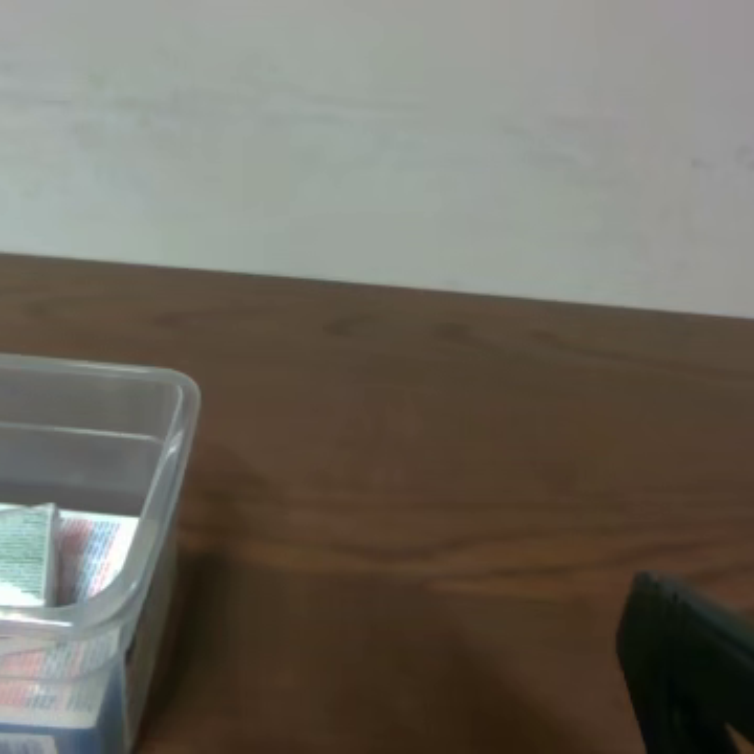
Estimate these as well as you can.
| forward gap from the gripper tips along the approach axis to the box at (21, 430) | 7.3 inches. |
| the box at (21, 430) offset left or right of the gripper | Left by 4.5 inches. |
